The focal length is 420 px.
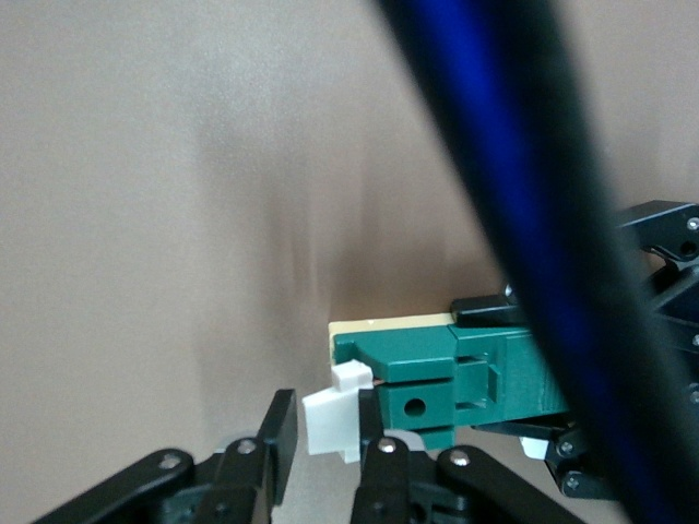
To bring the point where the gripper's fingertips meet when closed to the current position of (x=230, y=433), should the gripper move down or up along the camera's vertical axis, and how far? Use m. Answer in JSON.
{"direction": "down", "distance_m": 0.024}

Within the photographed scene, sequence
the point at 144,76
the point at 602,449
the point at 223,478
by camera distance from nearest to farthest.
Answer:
the point at 223,478 → the point at 144,76 → the point at 602,449

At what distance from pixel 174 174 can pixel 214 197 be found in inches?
0.75

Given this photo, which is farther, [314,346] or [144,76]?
[314,346]

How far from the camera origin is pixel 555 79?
7.30 inches

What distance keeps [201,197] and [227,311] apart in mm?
53

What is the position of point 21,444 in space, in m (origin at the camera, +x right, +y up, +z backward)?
(-0.157, -0.086, -0.199)

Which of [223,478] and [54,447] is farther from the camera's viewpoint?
[54,447]

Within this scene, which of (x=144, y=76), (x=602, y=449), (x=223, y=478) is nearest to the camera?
(x=223, y=478)

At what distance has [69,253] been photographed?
0.600 ft

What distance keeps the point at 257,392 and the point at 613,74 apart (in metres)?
0.22

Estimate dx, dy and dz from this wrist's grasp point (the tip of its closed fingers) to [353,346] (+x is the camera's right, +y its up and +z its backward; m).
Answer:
(0.011, 0.025, -0.016)

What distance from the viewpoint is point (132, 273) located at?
0.19m

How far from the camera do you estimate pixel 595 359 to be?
0.19m

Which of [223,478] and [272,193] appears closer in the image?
[223,478]

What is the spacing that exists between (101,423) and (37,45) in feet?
0.55

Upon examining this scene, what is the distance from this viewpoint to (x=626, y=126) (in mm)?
195

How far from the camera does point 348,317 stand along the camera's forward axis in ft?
0.66

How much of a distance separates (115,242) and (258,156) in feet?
0.24

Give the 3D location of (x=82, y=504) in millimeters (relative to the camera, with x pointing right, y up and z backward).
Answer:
(-60, -54, -94)

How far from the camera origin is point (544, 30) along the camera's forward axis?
18.0 cm

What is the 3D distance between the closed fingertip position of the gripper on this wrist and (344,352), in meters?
0.03

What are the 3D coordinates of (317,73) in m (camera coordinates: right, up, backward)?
(-0.015, 0.080, -0.177)

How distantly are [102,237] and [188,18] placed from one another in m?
0.10

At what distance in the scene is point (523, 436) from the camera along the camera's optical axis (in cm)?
19.5

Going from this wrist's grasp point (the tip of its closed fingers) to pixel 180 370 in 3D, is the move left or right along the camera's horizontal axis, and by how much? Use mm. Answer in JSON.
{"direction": "left", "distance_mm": 70}

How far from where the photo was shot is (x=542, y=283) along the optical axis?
0.630 feet
